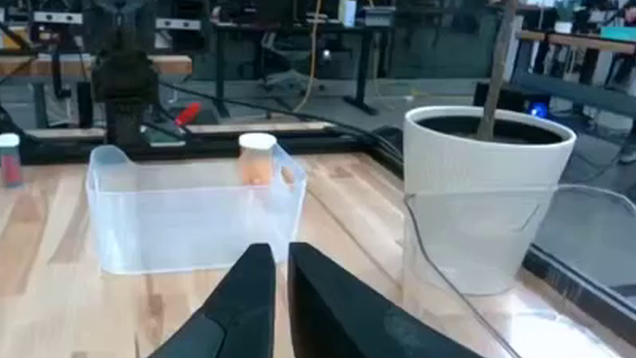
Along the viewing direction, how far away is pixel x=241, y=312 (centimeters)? 7.3
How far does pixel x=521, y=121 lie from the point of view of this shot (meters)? 0.494
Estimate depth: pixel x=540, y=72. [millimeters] 3606
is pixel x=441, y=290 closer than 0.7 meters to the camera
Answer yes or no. Yes.
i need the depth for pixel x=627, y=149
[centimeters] 356.6
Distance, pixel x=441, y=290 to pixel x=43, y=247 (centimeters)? 36.6
